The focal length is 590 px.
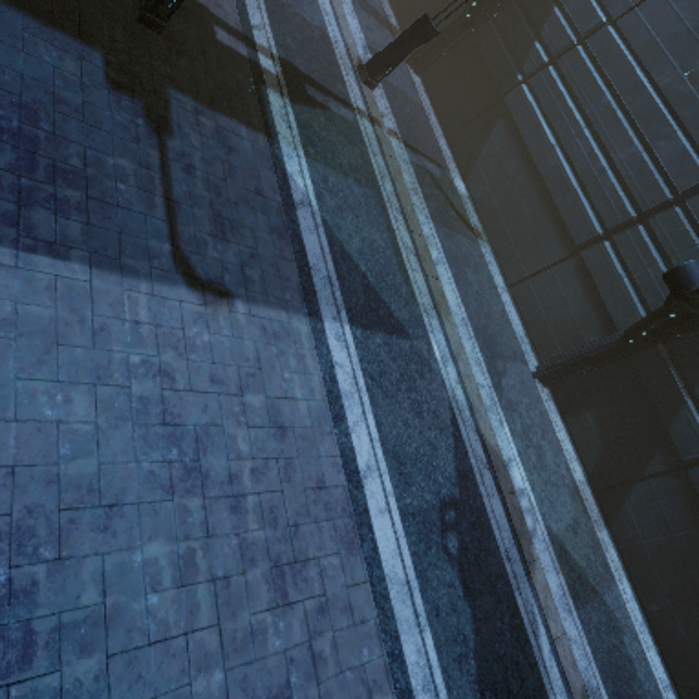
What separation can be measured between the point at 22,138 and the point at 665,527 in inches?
619

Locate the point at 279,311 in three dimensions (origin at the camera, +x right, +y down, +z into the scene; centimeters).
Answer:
(-112, -64, 914)

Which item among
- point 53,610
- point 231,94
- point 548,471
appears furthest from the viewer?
point 548,471

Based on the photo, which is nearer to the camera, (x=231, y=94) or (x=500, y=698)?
(x=500, y=698)

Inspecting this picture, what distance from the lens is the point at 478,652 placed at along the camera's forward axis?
31.8 ft

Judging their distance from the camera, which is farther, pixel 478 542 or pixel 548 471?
pixel 548 471

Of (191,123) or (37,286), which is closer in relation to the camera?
(37,286)

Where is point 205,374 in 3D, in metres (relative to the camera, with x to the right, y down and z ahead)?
(-1.85, 0.27, 7.53)

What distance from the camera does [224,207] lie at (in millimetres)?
9073

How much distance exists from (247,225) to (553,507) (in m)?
9.42

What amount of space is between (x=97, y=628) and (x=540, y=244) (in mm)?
15478

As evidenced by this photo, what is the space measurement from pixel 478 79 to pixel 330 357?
14309 mm

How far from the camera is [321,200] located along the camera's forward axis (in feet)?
37.8

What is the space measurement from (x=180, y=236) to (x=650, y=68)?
1482 centimetres

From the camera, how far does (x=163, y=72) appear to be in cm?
921

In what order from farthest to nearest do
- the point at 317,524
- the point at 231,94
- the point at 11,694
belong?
the point at 231,94, the point at 317,524, the point at 11,694

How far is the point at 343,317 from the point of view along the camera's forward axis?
1047 centimetres

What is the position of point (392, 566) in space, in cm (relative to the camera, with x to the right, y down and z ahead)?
(59, 300, 893)

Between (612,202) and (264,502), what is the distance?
13.4m

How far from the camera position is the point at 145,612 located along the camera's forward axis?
5.89 meters

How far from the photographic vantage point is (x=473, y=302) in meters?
15.4

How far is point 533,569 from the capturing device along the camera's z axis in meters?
12.0

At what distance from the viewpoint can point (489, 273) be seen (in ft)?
56.9
